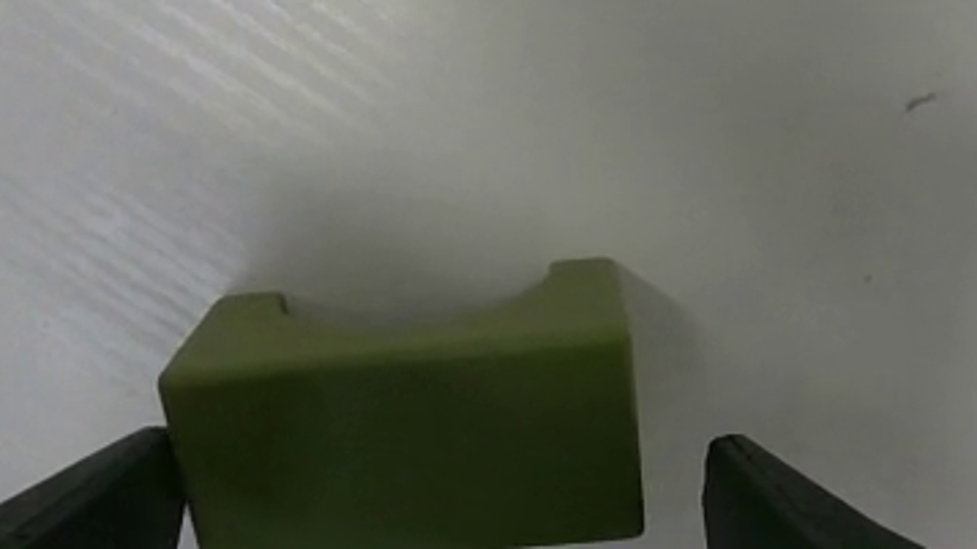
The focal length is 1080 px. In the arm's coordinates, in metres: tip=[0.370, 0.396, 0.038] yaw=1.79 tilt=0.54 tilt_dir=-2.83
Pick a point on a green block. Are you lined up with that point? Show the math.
Green block: pixel (484, 432)
Where the gripper would land: (438, 454)
Error right in the image ≈ 0.007 m
Error up in the image ≈ 0.010 m
Image right, in the arm's axes = (cos(yaw), sin(yaw)) = (cos(1.79), sin(1.79)) = (-0.217, 0.976)
Image up, in the arm's axes = (-sin(yaw), cos(yaw)) = (-0.976, -0.217)
Move = error right × image right + error up × image up = 0.007 × (-0.217, 0.976) + 0.010 × (-0.976, -0.217) = (-0.011, 0.005) m
Target = tip + move = (0.370, 0.396) + (-0.011, 0.005) = (0.359, 0.401) m
Length of the move = √((-0.011)² + 0.005²) = 0.012 m
Lined up (within 0.02 m)? 0.012 < 0.02, so yes
